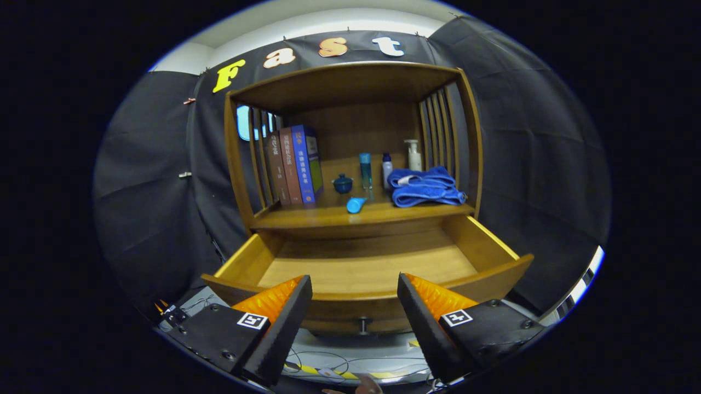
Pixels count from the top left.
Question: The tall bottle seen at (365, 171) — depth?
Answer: Approximately 57.2 cm.

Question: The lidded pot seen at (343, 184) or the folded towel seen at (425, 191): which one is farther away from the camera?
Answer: The lidded pot sits farther back.

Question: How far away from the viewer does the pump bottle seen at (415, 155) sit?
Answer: I'd say 56.0 cm.

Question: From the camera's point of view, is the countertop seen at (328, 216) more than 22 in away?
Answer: No.

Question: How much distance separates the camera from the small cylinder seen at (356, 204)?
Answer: It's roughly 41.7 cm from the lens.

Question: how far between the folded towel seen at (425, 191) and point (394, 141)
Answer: Straight line: 33.7 cm.

